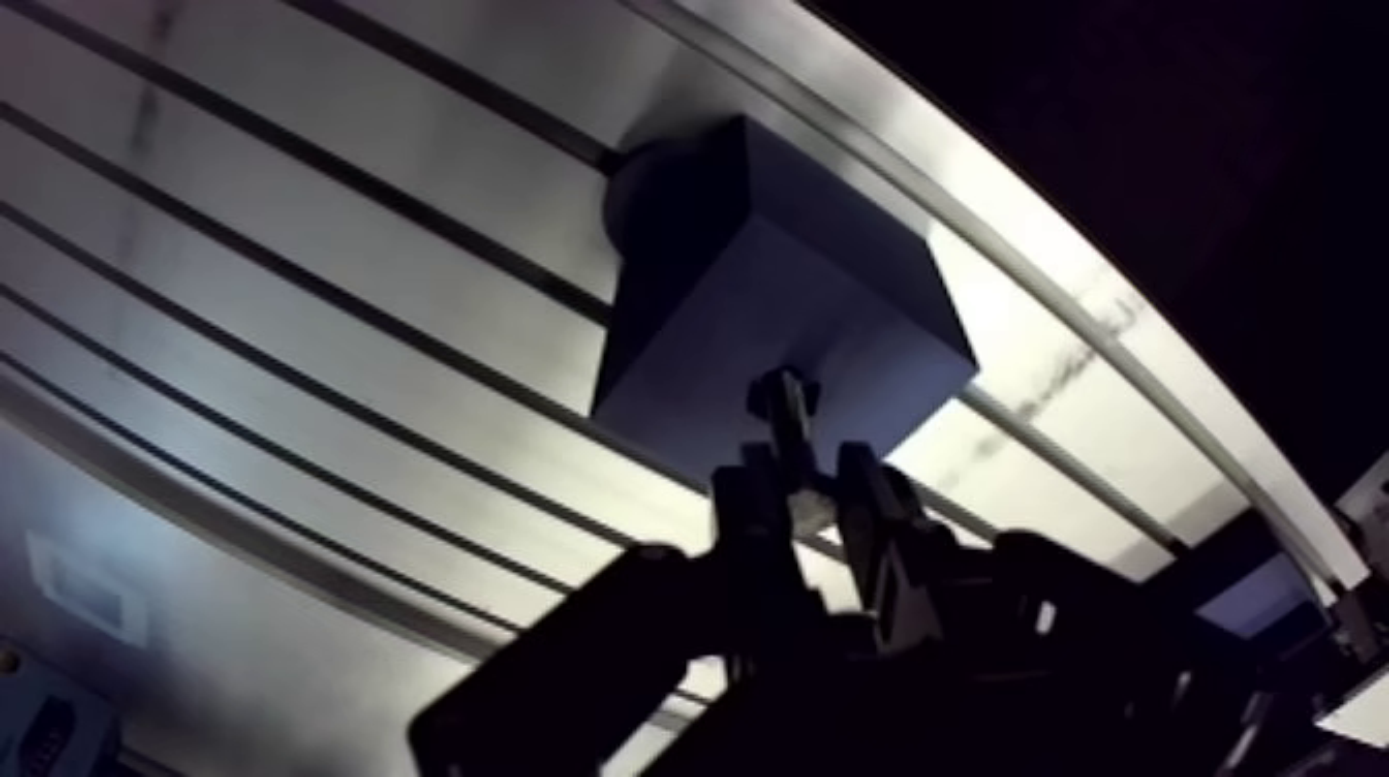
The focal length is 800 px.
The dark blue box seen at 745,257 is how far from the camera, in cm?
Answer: 17.8 cm
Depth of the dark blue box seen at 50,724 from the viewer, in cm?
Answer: 48.9 cm
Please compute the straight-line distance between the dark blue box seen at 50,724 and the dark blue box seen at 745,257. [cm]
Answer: 70.5 cm
